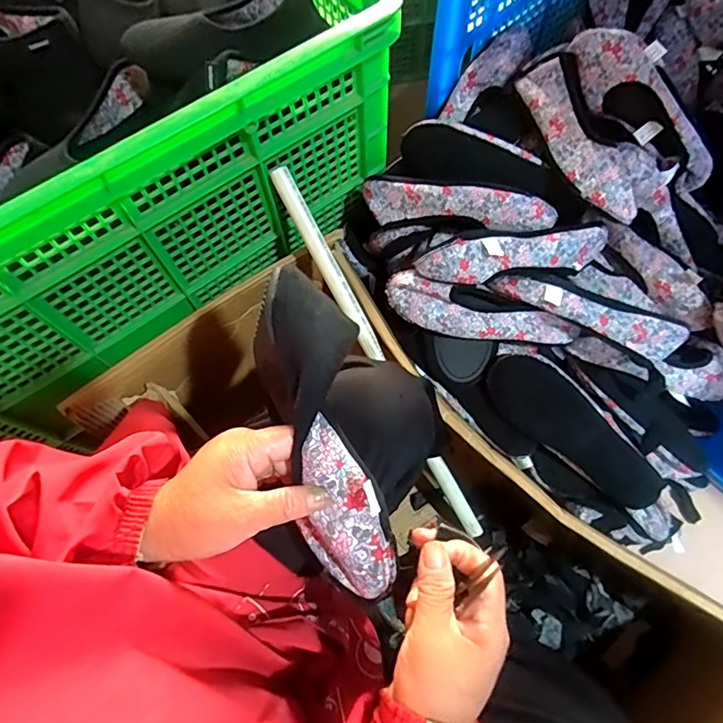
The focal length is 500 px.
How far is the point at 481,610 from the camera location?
313 millimetres

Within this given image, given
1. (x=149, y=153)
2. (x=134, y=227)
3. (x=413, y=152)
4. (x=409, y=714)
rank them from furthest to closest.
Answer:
(x=413, y=152)
(x=134, y=227)
(x=149, y=153)
(x=409, y=714)

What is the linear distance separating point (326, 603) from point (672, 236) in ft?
2.19

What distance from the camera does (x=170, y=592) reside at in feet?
1.03

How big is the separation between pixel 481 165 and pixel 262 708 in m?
0.65

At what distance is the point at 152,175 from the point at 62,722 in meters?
0.46

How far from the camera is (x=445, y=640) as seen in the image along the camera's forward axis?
30.1 centimetres

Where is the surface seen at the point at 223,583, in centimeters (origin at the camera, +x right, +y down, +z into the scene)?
(-11.3, 18.2, 40.9)

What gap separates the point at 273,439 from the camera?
1.094 ft

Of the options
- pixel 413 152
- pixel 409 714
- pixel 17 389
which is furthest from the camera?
pixel 413 152

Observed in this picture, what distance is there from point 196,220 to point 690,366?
690 mm

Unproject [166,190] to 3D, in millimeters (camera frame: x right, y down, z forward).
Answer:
(-214, -187, 548)

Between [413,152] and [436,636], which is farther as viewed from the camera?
[413,152]

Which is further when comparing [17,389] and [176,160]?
[17,389]

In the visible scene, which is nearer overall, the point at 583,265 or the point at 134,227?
the point at 134,227

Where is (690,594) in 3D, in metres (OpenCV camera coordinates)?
(0.348, 0.246, 0.529)

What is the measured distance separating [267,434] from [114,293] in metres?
0.39

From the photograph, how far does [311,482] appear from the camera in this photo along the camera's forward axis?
1.099 feet

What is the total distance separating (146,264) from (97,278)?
0.186 feet

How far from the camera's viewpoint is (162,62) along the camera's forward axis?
54.6 centimetres

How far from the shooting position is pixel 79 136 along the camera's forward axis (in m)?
0.57

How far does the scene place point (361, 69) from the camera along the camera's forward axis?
0.59 metres

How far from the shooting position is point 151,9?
615 mm
